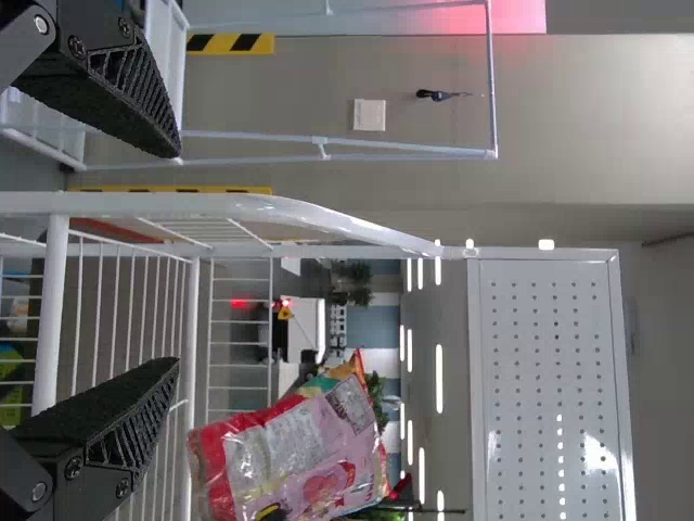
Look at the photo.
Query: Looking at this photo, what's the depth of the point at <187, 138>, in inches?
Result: 63.8 in
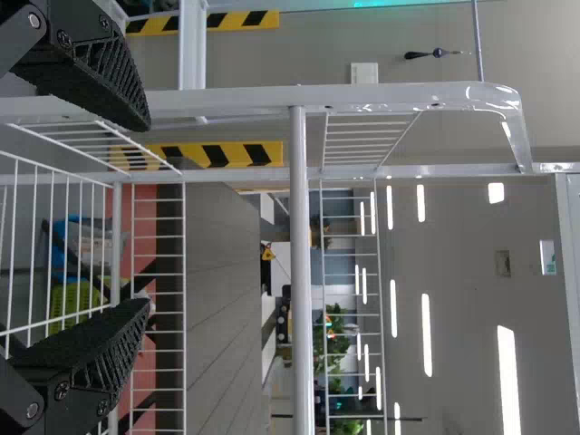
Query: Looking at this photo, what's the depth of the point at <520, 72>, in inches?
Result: 58.7 in
